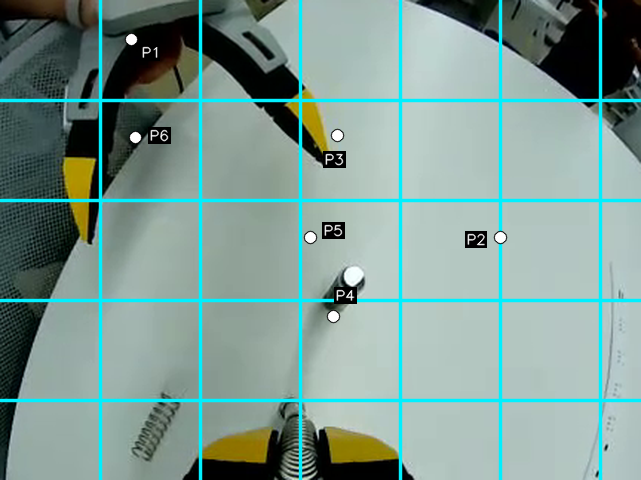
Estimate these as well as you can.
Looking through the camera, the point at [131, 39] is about 0.134 m away.
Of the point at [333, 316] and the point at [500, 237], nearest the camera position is the point at [333, 316].
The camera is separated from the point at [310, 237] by 0.239 m.
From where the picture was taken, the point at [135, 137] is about 0.280 m away.
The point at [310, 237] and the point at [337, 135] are 0.112 m apart.
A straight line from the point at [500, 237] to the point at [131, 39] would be 0.334 m long.
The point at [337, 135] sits 0.287 m from the camera.
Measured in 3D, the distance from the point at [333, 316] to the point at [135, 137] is 0.272 m.
